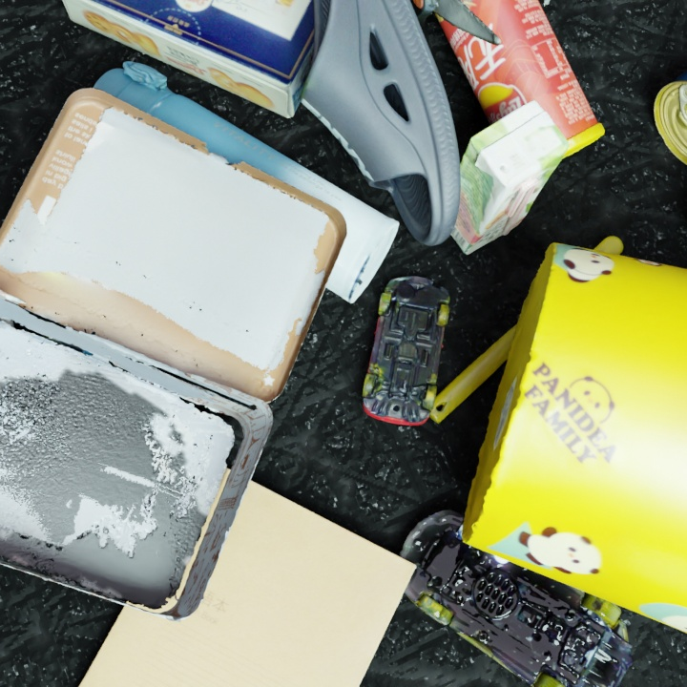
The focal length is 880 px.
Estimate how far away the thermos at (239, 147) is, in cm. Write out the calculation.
Edge pixels: (95, 87), (381, 266)
True size across the view ≈ 22.7 cm
Apparent size = √((381 − 95)² + (266 − 87)²) = 337 px
Depth = focal length × true size ÷ apparent size = 880 × 22.7 ÷ 337 = 59.3 cm
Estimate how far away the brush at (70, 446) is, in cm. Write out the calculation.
Edge pixels: (53, 340), (65, 545)
True size across the view ≈ 12.7 cm
Apparent size = √((65 − 53)² + (545 − 340)²) = 205 px
Depth = focal length × true size ÷ apparent size = 880 × 12.7 ÷ 205 = 54.5 cm
